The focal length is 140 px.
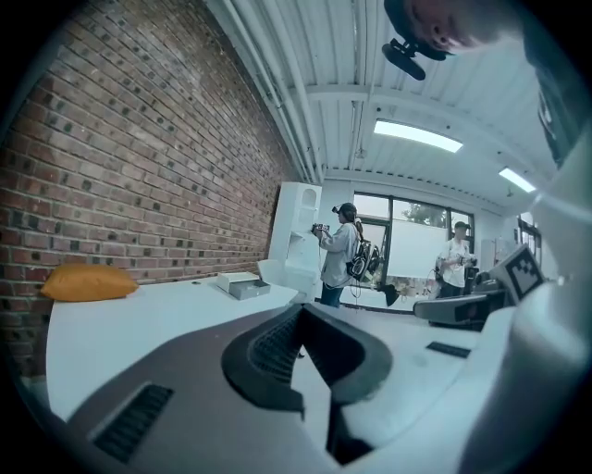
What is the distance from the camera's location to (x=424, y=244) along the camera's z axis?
265.4 cm

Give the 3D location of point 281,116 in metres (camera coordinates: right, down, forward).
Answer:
(-0.192, -1.438, 1.358)

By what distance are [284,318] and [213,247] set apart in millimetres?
1093

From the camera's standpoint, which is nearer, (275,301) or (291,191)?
(275,301)

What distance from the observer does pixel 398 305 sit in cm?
241.4

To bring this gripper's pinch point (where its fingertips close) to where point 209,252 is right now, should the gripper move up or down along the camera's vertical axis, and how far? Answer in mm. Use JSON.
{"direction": "down", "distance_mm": 62}

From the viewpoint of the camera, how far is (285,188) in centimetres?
184.0

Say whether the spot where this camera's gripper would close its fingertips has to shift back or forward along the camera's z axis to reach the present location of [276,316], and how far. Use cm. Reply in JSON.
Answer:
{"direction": "back", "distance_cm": 2.0}

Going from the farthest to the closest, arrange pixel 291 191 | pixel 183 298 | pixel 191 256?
pixel 291 191 > pixel 191 256 > pixel 183 298

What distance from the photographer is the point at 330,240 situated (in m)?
1.392

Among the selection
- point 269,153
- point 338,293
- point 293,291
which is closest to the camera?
point 293,291

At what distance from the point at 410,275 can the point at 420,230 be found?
3.636 feet

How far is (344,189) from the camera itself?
2.996 metres

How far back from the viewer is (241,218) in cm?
126.6

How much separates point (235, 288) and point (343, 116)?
7.903ft

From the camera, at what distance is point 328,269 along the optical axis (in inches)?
55.60

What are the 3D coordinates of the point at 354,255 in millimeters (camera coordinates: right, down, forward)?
(581, 195, 1365)

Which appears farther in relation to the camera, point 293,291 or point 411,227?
point 411,227

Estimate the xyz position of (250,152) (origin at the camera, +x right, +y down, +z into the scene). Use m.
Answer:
(-0.458, -0.816, 1.192)

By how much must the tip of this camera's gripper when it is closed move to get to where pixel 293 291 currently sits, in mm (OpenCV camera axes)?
(-40, 363, 922)

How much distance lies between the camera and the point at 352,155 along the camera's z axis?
2.387 m

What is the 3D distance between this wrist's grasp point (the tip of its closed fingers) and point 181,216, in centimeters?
92.9

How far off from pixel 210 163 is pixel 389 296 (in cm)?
345.3

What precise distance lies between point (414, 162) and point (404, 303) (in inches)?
112.76

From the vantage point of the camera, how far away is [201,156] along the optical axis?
72.9 cm

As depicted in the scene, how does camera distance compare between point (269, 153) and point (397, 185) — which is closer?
point (269, 153)

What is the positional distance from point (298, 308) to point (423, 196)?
4131mm
